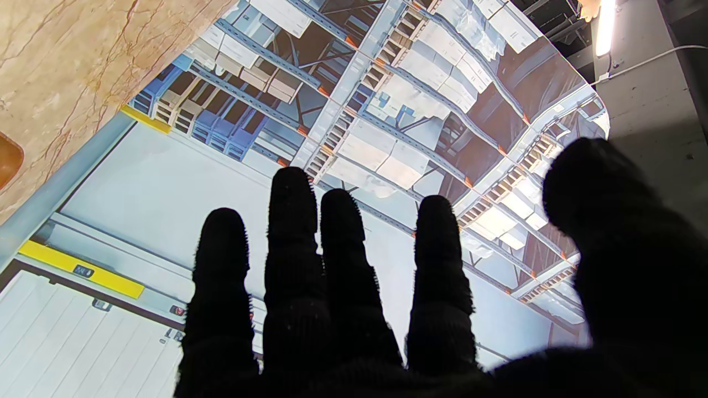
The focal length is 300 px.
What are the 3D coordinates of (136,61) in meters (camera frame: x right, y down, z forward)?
(-0.274, -0.173, 0.377)

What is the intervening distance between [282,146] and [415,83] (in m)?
0.341

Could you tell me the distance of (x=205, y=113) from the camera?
0.474m

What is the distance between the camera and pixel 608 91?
314.2 centimetres

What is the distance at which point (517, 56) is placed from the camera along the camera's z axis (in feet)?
3.024

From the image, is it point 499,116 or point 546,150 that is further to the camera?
point 546,150

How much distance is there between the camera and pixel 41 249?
361 mm

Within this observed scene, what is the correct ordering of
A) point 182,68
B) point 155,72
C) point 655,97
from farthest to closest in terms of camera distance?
1. point 655,97
2. point 182,68
3. point 155,72

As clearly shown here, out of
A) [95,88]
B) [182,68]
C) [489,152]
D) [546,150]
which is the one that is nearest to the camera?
[95,88]

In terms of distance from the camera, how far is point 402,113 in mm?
626

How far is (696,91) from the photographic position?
264.8 cm

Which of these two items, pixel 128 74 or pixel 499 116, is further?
pixel 499 116

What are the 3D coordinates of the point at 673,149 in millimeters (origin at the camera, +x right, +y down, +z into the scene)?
(2894, -442, 2676)

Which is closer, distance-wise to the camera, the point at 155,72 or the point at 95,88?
the point at 95,88

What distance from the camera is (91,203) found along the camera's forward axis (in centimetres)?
39.2

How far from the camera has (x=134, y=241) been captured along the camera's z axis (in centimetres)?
40.3

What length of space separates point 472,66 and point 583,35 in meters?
4.378

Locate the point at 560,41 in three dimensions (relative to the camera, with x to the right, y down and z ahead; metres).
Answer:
(2.752, -2.095, 3.979)

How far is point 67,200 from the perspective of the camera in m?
0.383

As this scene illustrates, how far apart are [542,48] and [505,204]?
0.614 metres

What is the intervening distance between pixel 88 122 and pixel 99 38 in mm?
127

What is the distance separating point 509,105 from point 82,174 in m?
0.911

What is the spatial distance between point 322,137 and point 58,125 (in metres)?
0.345
